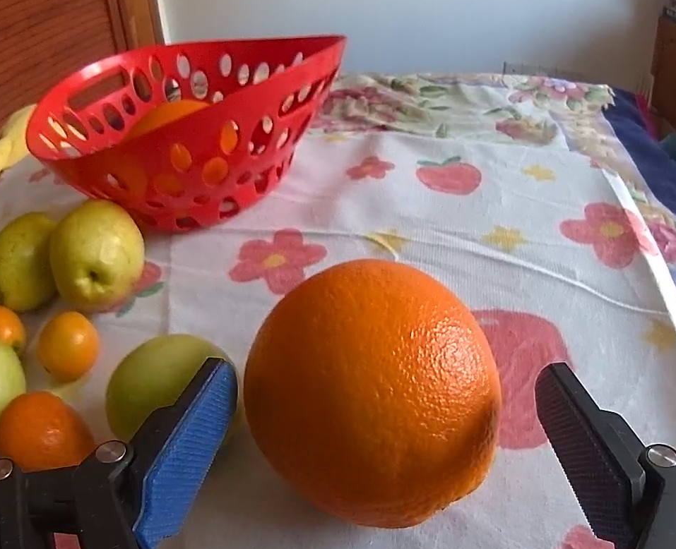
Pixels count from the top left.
Which is nearer in depth, the spot at pixel column 665, row 227 or the spot at pixel column 275, row 66? The spot at pixel column 275, row 66.
Estimate the distance between the camera and the spot at pixel column 115, row 173. 8.0 in.
Estimate, in the real 3D scene, the distance from the spot at pixel column 657, row 312 to the spot at pixel column 665, row 227. 24.0 in.
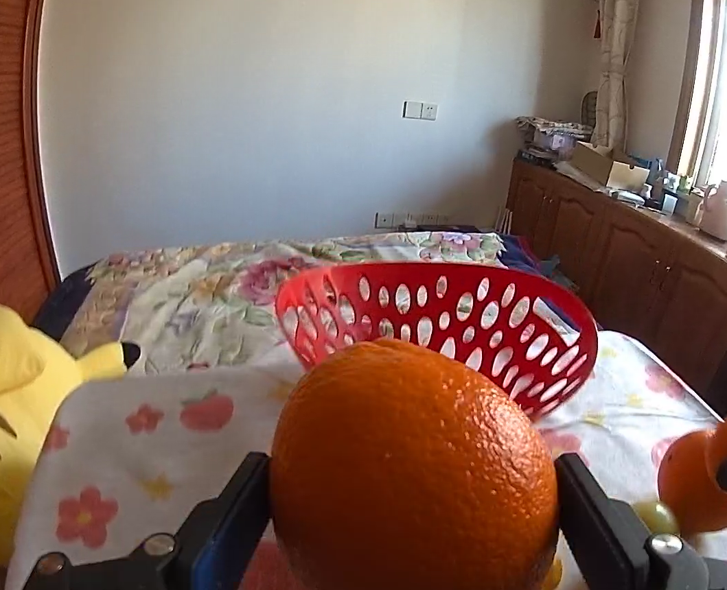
Which is nearer in depth, the spot at pixel column 254, row 207 or the spot at pixel column 624, row 161? The spot at pixel column 624, row 161.
Estimate the distance between the camera and the spot at pixel column 445, row 138. 81.1 in.
Estimate, in the real 3D scene, the distance from the spot at pixel column 624, row 161 to the spot at pixel column 123, row 199. 93.5 in.
